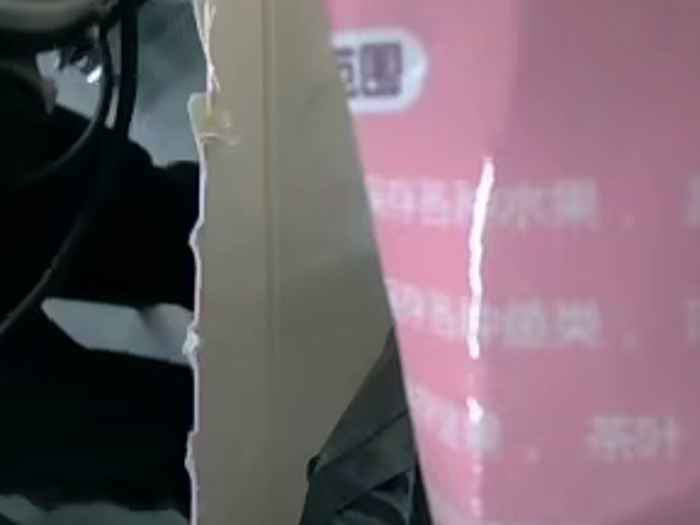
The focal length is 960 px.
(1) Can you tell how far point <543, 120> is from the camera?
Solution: 5.2 cm
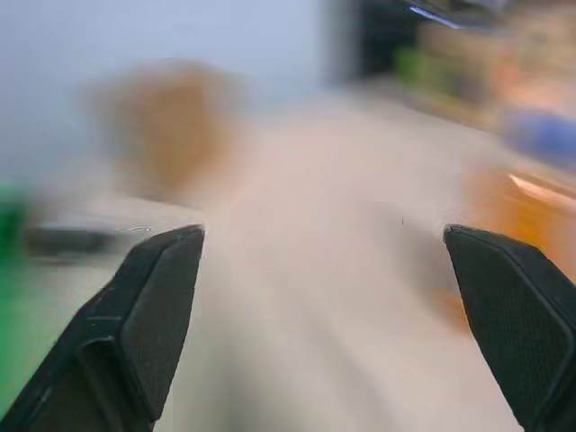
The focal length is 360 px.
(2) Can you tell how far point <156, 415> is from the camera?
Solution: 6.8 cm
